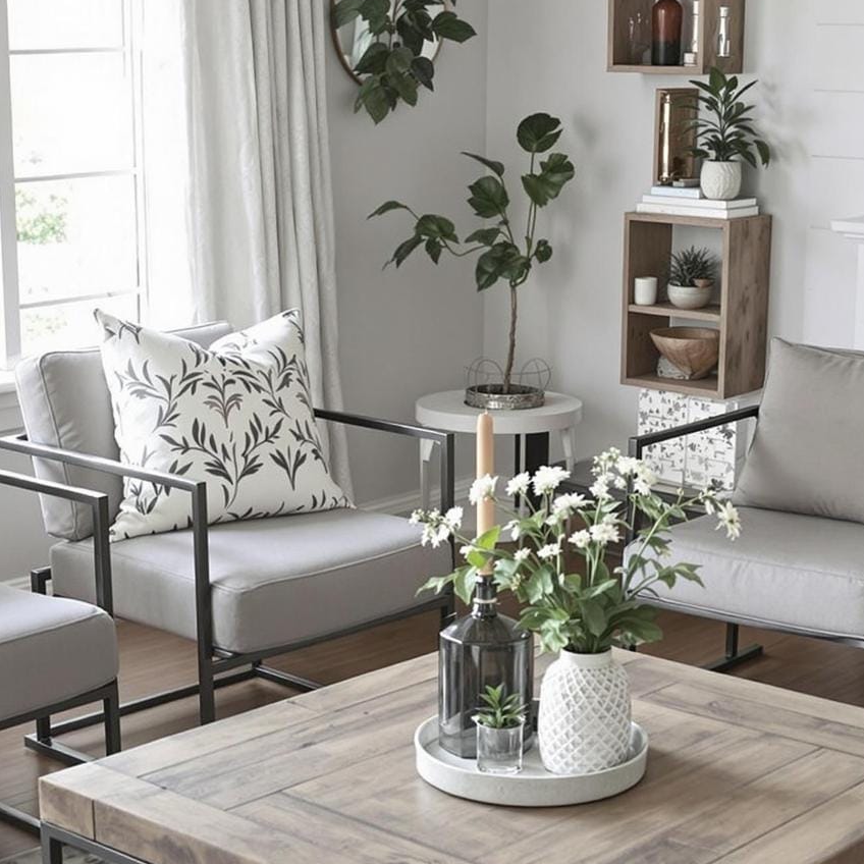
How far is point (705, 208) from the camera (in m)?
5.461
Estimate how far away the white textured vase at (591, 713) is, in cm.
254.7
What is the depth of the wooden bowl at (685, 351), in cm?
560.9
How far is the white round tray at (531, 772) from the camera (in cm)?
253.5
